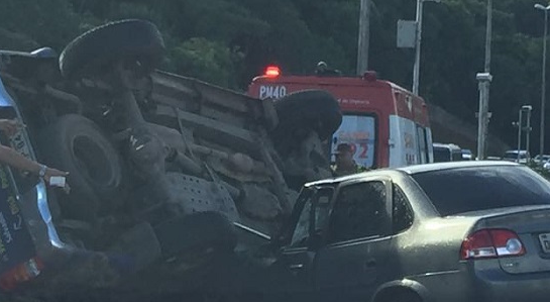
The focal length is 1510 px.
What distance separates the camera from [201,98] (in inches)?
542

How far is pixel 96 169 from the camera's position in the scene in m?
11.2

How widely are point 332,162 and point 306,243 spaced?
7.79 metres

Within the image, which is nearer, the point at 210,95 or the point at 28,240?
the point at 28,240

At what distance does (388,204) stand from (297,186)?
4490 millimetres

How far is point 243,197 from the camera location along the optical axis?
43.2 feet

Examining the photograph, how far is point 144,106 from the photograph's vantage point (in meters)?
12.3

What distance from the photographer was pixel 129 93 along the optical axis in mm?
11705

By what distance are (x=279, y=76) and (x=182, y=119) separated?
610 cm

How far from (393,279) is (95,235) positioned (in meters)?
2.26

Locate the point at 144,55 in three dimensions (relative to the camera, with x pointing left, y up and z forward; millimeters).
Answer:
(996, 733, 11534)

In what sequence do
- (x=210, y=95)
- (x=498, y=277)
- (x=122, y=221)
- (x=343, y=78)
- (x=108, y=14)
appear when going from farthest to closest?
(x=108, y=14)
(x=343, y=78)
(x=210, y=95)
(x=122, y=221)
(x=498, y=277)

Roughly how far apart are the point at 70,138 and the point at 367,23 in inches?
762

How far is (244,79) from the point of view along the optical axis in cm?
5546

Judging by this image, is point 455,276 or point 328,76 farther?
point 328,76

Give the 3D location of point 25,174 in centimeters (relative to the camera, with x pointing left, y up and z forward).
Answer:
(162, -15, 974)

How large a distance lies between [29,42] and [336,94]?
17.0 metres

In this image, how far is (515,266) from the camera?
911 centimetres

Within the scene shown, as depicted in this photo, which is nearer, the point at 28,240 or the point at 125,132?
the point at 28,240

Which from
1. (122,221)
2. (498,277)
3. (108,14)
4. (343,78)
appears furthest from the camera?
(108,14)

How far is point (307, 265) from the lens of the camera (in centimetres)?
1050

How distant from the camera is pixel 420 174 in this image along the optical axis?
1014 centimetres

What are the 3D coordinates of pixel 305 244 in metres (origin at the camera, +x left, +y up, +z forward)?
(-0.22, -0.67, 10.73)
